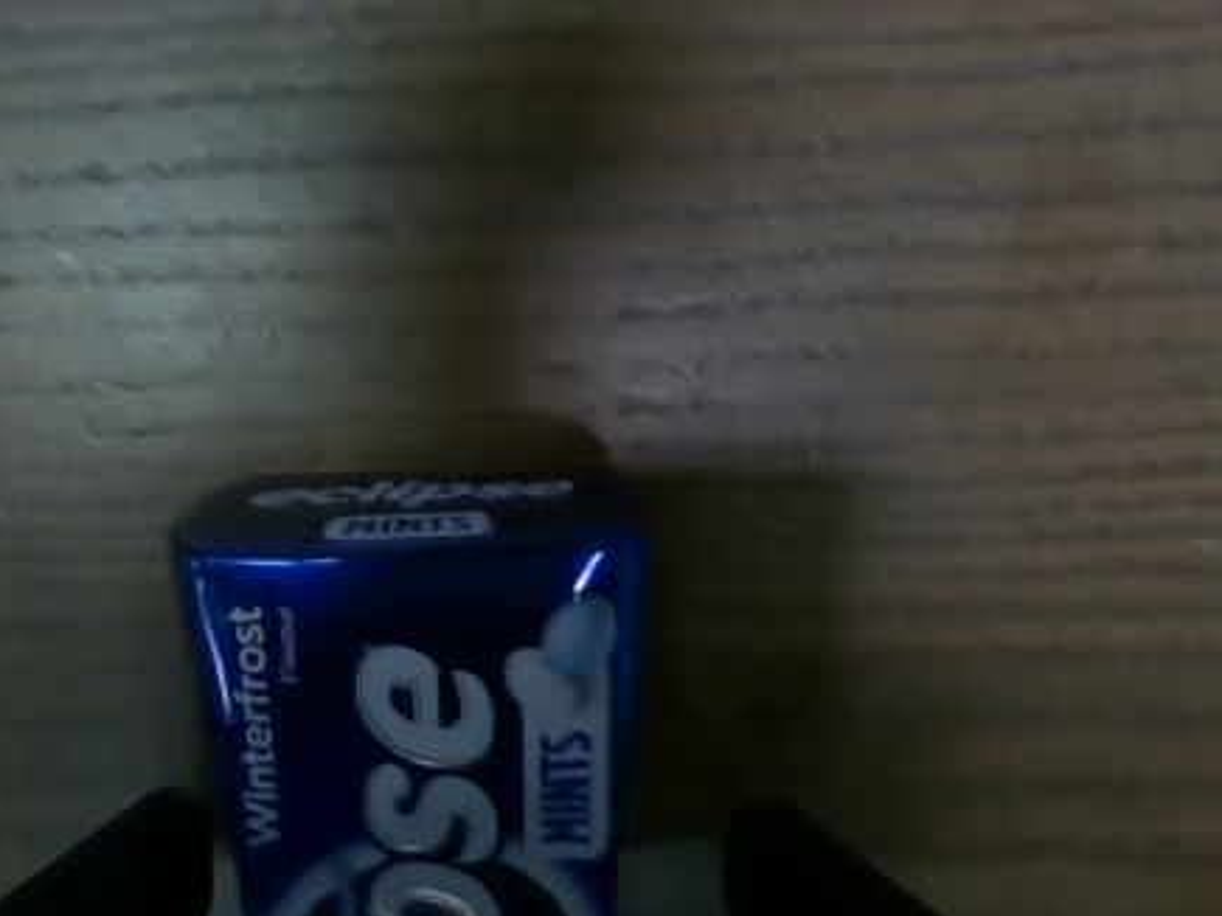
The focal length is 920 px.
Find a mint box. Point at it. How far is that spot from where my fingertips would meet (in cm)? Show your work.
Where the fingertips would meet: pixel (481, 797), depth ≈ 9.9 cm
Mint box: pixel (414, 746), depth ≈ 7.3 cm
Forward = object depth − fingertip depth = 7.3 − 9.9 = -2.6 cm
Right of the fingertips ≈ -0.5 cm
Down from the fingertips ≈ -1.2 cm
Total distance = √(forward² + right² + down²) = √((-2.6)² + (-0.5)² + (-1.2)²) = 2.9 cm
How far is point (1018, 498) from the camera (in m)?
0.090
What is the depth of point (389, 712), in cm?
7.3
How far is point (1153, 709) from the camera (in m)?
0.095
